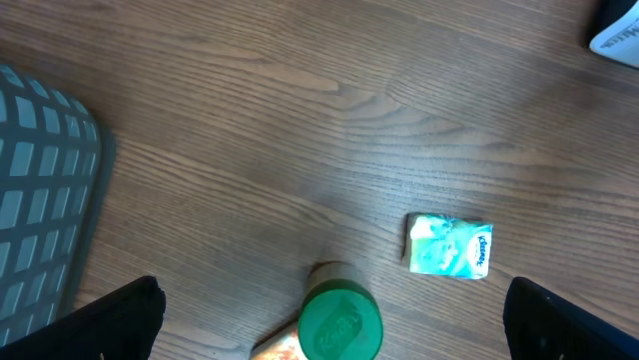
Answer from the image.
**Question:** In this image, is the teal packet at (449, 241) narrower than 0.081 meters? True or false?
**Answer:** True.

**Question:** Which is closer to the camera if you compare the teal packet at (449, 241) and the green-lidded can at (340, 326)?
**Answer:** The nearer one is the green-lidded can.

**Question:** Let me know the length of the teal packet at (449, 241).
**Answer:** It measures roughly 7.4 centimeters.

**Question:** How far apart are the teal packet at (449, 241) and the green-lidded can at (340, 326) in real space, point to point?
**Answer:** They're about 12.8 centimeters apart.

